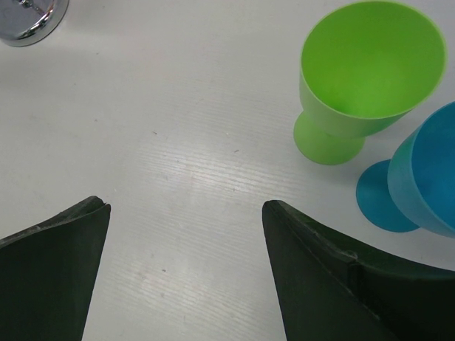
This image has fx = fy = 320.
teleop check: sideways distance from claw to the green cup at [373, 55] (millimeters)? Right 139 millimetres
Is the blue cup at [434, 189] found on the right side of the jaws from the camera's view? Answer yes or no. Yes
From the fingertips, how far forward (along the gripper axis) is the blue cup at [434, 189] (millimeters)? ~74 millimetres
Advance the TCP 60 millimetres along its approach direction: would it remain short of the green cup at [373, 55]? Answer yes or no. Yes
